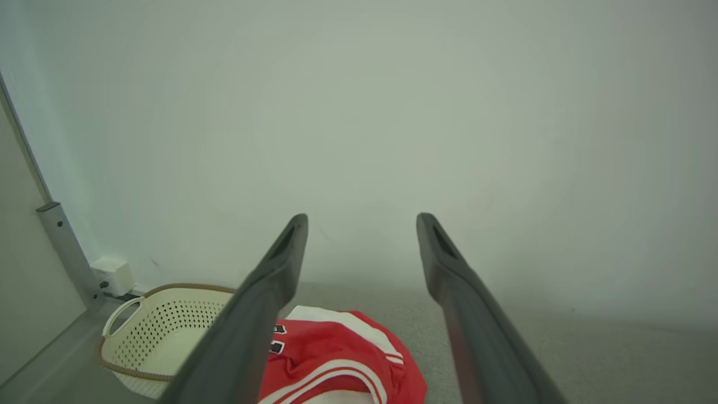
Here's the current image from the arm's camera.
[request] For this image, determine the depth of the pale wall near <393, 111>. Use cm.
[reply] Around 42.6 cm
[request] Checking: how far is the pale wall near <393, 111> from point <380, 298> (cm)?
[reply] Around 34.1 cm
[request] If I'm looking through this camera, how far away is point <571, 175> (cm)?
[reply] Around 41.5 cm
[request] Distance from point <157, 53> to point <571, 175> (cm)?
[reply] Around 69.5 cm
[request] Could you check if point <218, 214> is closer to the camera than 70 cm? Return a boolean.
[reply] True
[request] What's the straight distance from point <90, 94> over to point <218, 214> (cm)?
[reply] Around 32.3 cm
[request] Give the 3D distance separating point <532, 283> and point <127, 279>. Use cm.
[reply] Around 86.5 cm
